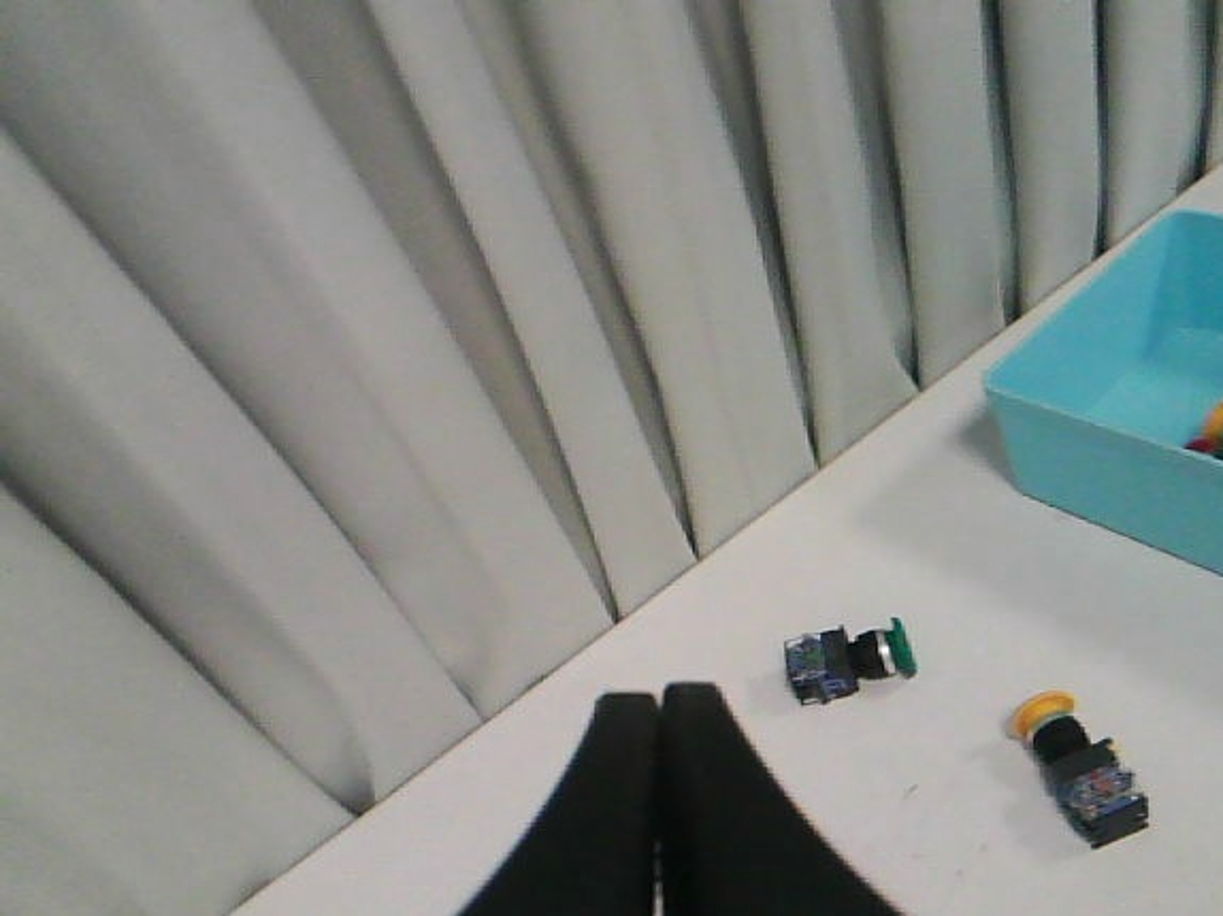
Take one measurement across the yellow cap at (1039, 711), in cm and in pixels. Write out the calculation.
Real size ≈ 3.9 cm
Opposite edges: (1010, 730), (1069, 692)
Size in the image = √((1069 − 1010)² + (730 − 692)²) = 70 px
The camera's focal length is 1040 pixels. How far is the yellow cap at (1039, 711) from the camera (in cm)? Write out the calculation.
Distance = focal length × real size / size in the image = 1040 × 3.9 / 70 = 57.9 cm
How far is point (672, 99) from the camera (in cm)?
57.7
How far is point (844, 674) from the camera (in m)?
0.641
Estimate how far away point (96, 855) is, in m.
0.576
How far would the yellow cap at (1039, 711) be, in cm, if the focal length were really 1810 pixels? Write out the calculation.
Distance = focal length × real size / size in the image = 1810 × 3.9 / 70 = 100.8 cm
